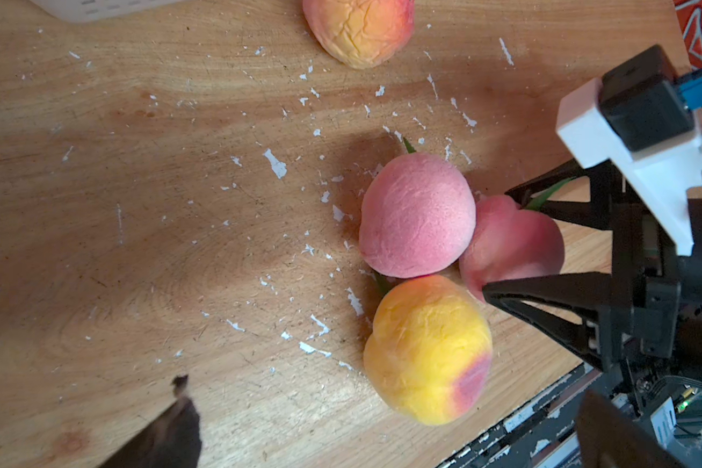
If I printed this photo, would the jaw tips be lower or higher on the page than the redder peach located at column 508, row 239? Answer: lower
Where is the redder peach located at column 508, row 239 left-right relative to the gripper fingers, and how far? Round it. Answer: 3 inches right
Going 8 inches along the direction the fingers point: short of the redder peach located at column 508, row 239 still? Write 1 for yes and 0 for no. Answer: 0
